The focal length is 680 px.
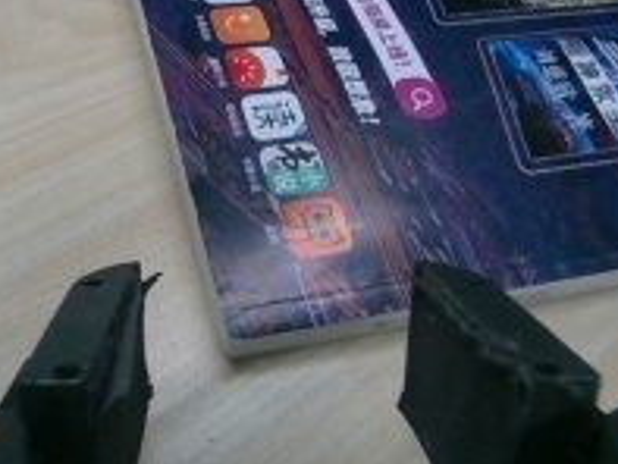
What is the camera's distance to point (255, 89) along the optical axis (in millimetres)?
160

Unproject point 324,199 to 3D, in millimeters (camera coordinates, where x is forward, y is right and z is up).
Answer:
(145, 3, 7)

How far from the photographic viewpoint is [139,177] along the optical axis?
147 mm

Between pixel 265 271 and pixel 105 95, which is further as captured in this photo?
pixel 105 95

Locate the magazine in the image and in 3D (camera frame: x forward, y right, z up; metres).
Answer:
[534,79], at (0.175, 0.054, 0.037)

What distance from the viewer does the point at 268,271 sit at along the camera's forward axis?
0.134m

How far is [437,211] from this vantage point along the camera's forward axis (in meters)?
0.148

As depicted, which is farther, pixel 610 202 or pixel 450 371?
pixel 610 202

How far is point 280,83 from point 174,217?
4.3cm

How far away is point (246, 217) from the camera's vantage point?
140 millimetres

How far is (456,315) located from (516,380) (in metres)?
0.014

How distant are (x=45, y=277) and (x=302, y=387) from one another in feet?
0.178

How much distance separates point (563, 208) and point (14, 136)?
0.121m

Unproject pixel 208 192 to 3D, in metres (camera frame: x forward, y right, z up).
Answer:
(0.142, -0.021, 0.008)

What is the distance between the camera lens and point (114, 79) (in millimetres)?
162

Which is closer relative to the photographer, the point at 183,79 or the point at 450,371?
the point at 450,371

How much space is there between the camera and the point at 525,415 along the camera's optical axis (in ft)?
0.226

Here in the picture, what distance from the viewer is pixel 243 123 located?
0.154 metres
